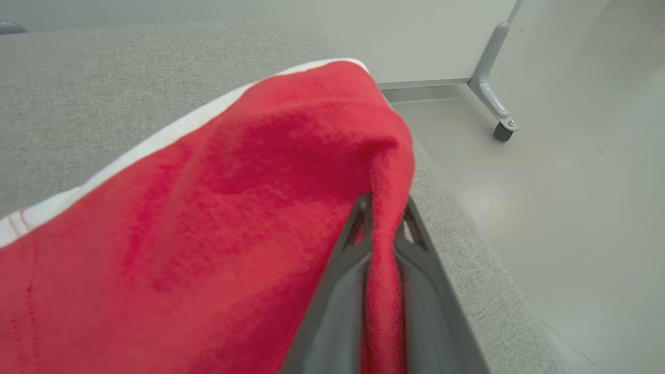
[INFO] depth reading for the surface at (526, 166) (mm): 855
[INFO] the surface at (573, 280) z distance from camera (mm): 613
[INFO] the surface at (528, 244) depth (mm): 661
[INFO] the surface at (368, 37) camera depth (mm): 716
